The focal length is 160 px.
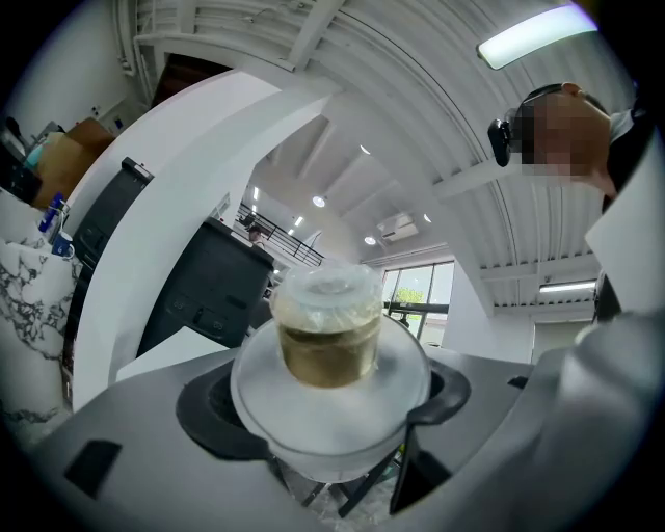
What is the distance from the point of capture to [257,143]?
0.653 metres

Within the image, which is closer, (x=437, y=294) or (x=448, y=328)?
(x=448, y=328)

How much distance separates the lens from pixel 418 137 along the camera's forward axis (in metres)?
1.133

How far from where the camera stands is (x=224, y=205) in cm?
216.1

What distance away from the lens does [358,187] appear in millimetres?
5084

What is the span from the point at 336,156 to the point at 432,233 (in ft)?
13.452

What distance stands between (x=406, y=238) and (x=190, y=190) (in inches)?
250.06

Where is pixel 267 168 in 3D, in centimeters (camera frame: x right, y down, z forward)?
(-234.5, -367.1, 515.8)

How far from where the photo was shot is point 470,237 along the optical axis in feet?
5.667

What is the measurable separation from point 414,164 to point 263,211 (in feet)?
19.675

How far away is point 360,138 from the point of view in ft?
3.915

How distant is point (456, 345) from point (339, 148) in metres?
6.447

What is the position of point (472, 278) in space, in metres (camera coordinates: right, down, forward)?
(2.396, 0.219, 2.116)

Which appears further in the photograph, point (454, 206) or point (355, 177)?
point (355, 177)

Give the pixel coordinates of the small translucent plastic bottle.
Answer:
[329, 343]

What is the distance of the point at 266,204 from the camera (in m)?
5.826

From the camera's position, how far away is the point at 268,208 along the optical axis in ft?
19.462

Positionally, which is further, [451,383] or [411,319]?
[411,319]
